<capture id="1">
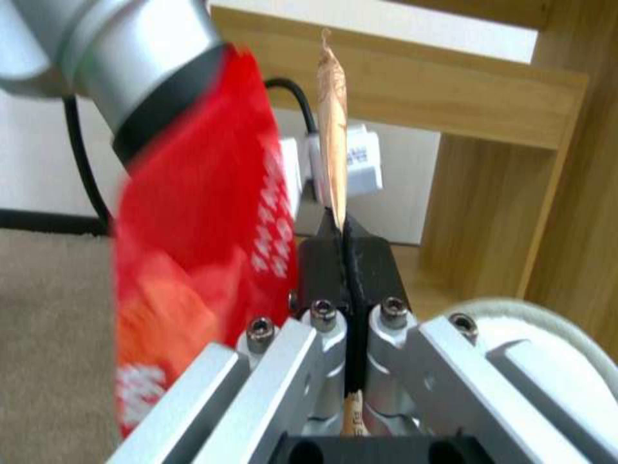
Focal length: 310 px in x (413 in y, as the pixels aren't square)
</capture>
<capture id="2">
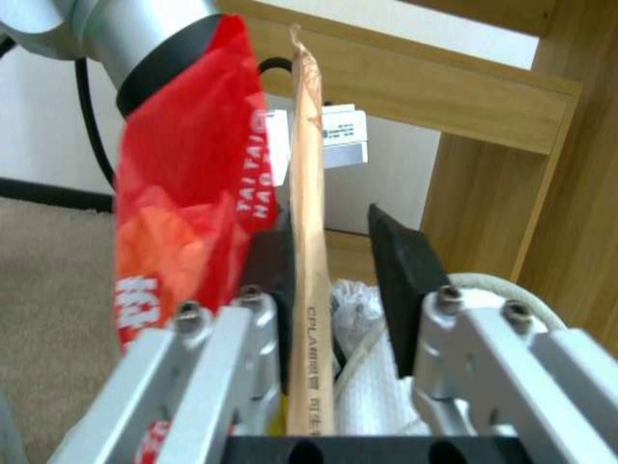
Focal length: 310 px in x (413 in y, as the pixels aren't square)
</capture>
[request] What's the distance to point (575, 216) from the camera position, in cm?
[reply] Approximately 60.7 centimetres
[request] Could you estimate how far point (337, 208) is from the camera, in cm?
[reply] Approximately 106.6 centimetres
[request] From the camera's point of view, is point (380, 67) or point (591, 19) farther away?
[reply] Point (591, 19)
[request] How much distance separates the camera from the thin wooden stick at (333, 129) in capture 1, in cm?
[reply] Approximately 13.6 centimetres
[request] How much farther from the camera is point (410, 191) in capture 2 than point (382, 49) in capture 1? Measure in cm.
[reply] 62.8 centimetres
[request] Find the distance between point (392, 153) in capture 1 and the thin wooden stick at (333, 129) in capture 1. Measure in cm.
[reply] Approximately 93.1 centimetres
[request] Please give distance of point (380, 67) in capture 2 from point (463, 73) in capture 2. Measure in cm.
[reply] Approximately 13.5 centimetres
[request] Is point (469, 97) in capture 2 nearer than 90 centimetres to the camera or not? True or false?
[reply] True
